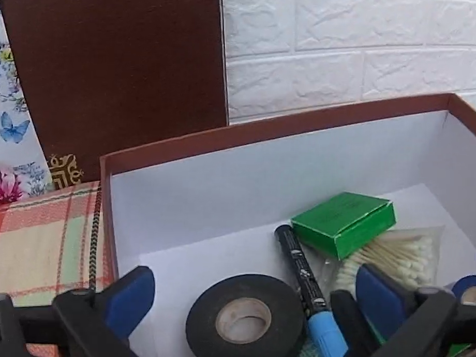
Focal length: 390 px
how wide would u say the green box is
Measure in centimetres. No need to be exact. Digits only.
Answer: 7
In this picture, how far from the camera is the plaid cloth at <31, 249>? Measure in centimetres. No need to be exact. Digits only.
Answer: 31
